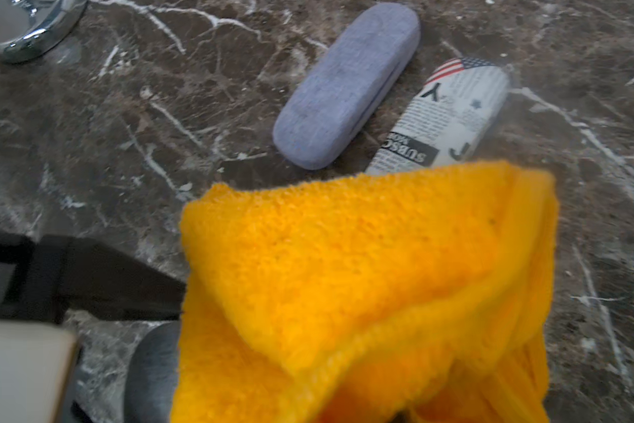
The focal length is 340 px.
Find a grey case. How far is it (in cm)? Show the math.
Pixel: (329, 108)
Endpoints: (290, 160), (404, 6)
Size in the image = √((404 - 290)² + (160 - 6)²) = 192 px
True size ≈ 15.6 cm
Distance from the camera = focal length · true size / size in the image = 340 · 15.6 / 192 = 27.6 cm
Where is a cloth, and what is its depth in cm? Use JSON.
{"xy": [369, 292], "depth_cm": 7.2}
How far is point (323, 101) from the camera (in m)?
0.273
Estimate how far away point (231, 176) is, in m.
0.310
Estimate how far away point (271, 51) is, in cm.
34.3
